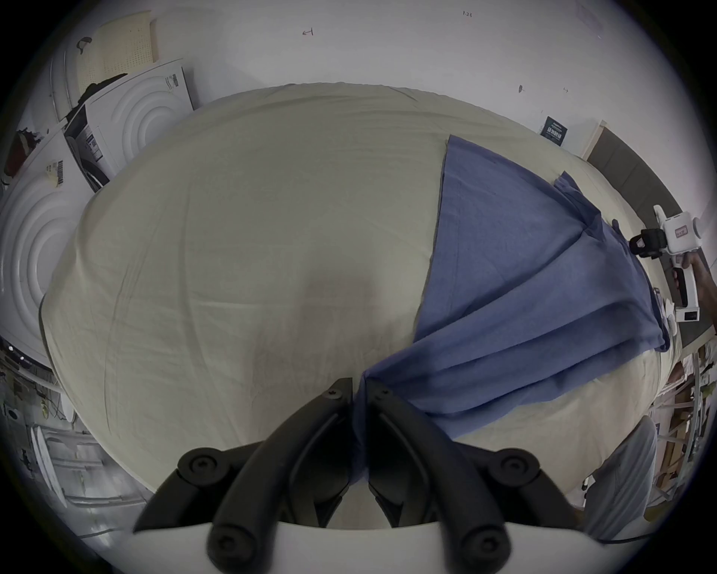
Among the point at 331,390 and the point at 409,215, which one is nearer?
the point at 331,390

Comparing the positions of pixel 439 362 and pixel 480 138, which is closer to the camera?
pixel 439 362

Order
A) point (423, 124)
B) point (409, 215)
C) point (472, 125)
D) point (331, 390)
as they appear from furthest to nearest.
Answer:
point (472, 125) → point (423, 124) → point (409, 215) → point (331, 390)

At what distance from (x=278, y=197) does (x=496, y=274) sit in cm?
21.1

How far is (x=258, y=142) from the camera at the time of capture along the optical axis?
243 millimetres

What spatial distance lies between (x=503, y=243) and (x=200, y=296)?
0.895 feet

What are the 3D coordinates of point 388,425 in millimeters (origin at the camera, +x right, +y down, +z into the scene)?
(11, 51, 68)

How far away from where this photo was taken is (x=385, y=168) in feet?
0.685

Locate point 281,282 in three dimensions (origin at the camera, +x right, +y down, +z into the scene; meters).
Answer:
(-0.053, -0.003, 0.140)

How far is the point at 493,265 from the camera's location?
0.166m

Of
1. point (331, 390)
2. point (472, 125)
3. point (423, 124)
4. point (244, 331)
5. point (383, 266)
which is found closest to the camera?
point (331, 390)

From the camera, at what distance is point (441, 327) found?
0.438 ft

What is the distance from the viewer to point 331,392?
91 mm

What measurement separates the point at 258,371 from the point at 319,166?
0.679 ft

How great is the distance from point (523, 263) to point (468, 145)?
20.4 centimetres

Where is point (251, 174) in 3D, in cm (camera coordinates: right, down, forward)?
(-12.4, -13.0, 20.1)

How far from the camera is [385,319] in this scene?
0.132 metres

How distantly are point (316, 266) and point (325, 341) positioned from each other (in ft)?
0.176

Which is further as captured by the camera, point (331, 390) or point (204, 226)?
point (204, 226)

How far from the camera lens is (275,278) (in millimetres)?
141

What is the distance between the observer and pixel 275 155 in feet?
0.723

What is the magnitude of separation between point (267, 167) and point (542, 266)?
323 mm

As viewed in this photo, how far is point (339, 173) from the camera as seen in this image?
20.0 centimetres
